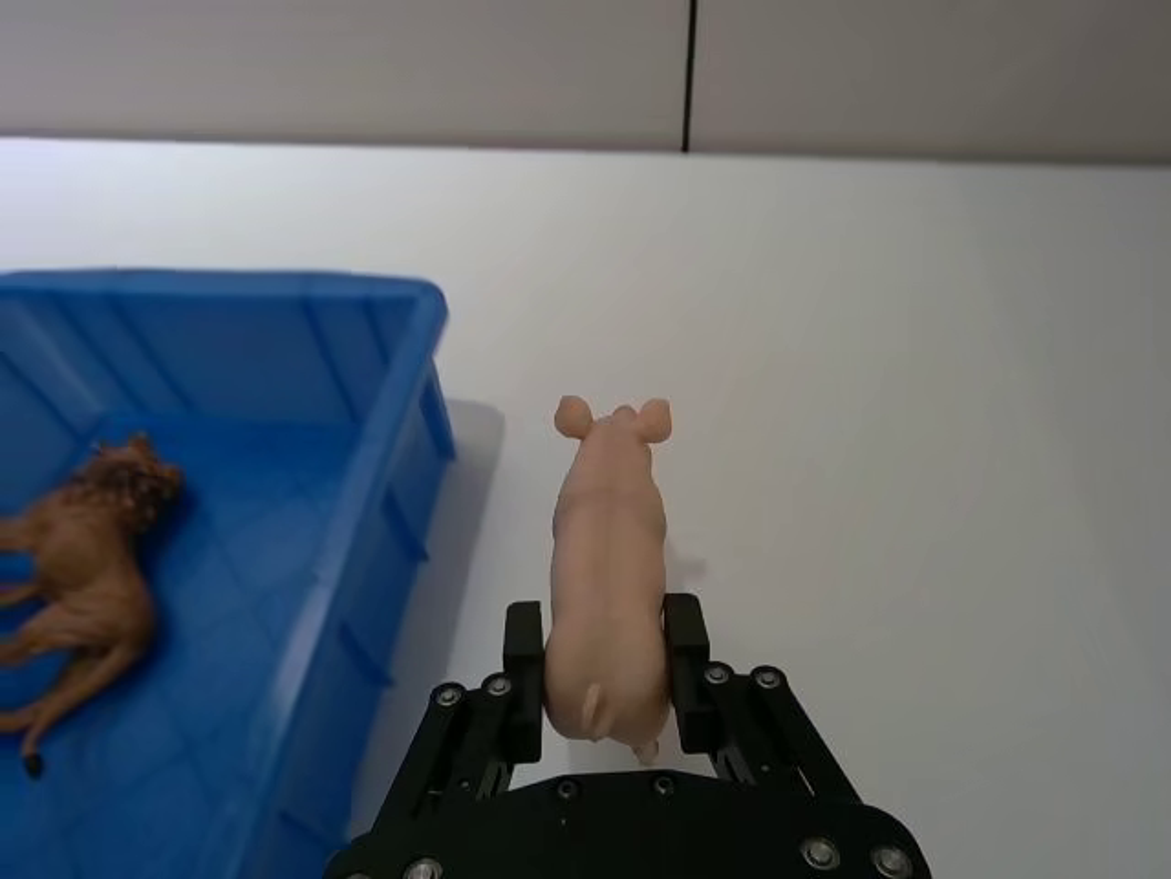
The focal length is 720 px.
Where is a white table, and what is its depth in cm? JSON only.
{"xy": [915, 367], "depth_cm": 32.1}
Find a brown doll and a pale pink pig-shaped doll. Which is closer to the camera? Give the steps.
Brown doll: pixel (83, 577), depth ≈ 23.4 cm
Pale pink pig-shaped doll: pixel (610, 550), depth ≈ 16.7 cm
Depths: 16.7 < 23.4
Answer: pale pink pig-shaped doll
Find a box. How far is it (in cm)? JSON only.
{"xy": [394, 422], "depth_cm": 21.7}
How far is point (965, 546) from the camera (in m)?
0.262
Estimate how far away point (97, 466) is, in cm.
25.5
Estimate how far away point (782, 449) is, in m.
0.294
